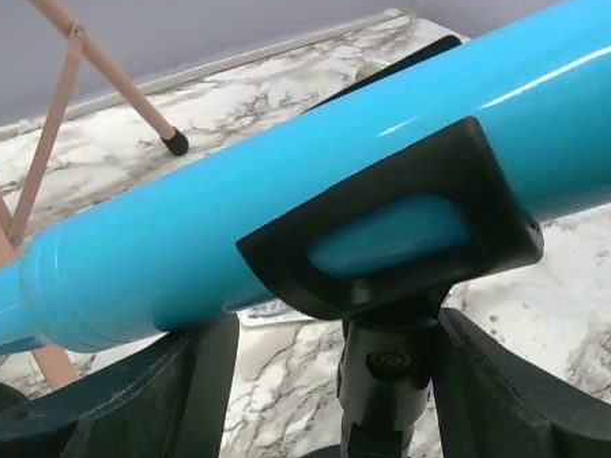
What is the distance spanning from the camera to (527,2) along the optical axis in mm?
666

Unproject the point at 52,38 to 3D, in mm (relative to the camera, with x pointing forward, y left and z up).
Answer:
(547, 244, 184)

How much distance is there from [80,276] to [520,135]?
89 mm

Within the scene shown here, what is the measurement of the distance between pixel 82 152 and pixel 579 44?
50.1 cm

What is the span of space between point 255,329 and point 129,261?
0.830 feet

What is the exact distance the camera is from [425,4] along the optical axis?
31.59 inches

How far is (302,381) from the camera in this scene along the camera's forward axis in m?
0.33

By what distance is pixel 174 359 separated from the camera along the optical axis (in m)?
0.10

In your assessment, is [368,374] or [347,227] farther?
[368,374]

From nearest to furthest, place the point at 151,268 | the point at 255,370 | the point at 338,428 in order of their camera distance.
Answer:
the point at 151,268
the point at 338,428
the point at 255,370

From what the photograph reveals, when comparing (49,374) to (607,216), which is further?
(607,216)

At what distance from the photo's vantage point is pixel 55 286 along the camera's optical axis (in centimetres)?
11.6

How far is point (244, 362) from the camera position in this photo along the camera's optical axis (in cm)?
33.5

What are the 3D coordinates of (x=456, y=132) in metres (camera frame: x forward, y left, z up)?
(0.078, -0.022, 0.014)

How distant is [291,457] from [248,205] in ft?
0.76

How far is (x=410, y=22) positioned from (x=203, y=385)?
2.425 feet

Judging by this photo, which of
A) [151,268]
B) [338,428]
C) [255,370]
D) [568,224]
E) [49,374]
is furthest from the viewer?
[568,224]

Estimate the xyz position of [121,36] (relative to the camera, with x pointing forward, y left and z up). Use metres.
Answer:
(0.585, 0.191, 0.202)

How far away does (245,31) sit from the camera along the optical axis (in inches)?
26.45

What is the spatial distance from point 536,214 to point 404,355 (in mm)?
52

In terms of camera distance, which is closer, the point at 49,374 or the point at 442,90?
the point at 442,90

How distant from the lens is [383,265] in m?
0.09

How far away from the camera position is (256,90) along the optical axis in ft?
1.98
